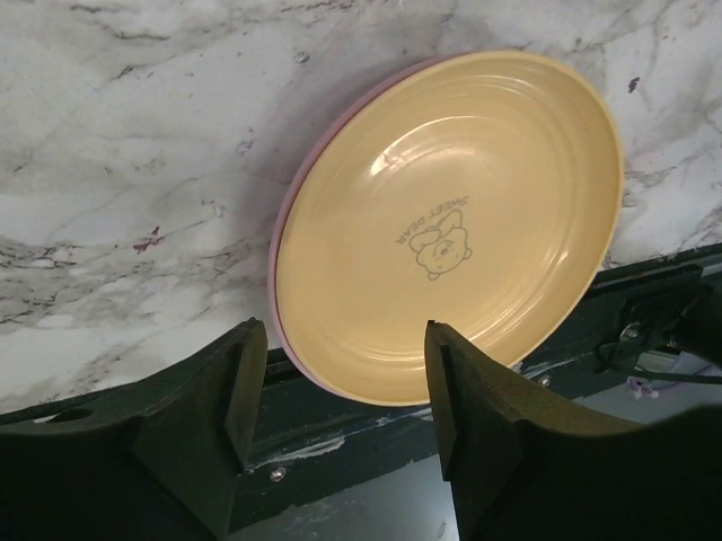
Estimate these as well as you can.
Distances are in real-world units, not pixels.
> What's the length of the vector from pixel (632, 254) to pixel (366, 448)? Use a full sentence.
The 3D distance between pixel (632, 254) and pixel (366, 448) comes to 267 millimeters.
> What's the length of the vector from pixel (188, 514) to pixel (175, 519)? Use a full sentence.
The 3D distance between pixel (188, 514) and pixel (175, 519) comes to 5 millimeters.
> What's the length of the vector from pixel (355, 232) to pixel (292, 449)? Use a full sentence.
The 3D distance between pixel (355, 232) and pixel (292, 449) comes to 161 millimeters.
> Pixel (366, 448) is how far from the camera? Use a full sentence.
From the look of it, pixel (366, 448) is 328 millimeters from the camera.
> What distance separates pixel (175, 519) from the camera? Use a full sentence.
The depth of pixel (175, 519) is 78 millimeters.
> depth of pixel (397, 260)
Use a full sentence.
The image puts pixel (397, 260) at a depth of 242 millimeters.
